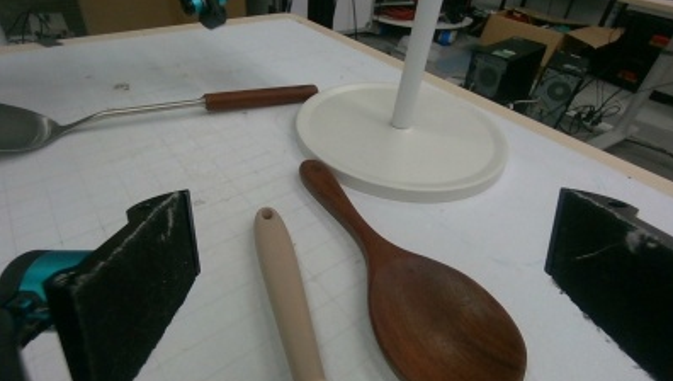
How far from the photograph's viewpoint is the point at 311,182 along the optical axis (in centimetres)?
28.8

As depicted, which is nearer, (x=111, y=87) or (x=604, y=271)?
(x=604, y=271)

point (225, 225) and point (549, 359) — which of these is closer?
point (549, 359)

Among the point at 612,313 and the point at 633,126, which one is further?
the point at 633,126

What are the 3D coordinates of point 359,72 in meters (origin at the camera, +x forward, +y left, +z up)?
(0.505, -0.031, 0.162)

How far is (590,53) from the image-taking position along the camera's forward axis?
6.589 feet

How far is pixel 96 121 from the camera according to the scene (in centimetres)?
35.8

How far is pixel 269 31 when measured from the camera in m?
0.622

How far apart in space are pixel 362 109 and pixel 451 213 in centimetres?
15.8

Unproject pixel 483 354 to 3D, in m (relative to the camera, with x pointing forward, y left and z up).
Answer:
(0.184, -0.073, -0.081)

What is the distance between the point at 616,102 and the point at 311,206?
2485mm

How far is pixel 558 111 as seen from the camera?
152.3 centimetres

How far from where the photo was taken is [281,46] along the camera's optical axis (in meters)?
0.565

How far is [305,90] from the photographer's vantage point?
16.10 inches

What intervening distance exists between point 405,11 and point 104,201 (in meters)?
2.838

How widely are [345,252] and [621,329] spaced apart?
0.602 feet

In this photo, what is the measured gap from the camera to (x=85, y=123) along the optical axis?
34.1 cm

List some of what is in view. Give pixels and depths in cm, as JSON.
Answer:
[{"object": "pale handle", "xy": [289, 298], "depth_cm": 20.0}, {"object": "spoon", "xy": [422, 308], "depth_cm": 20.2}]
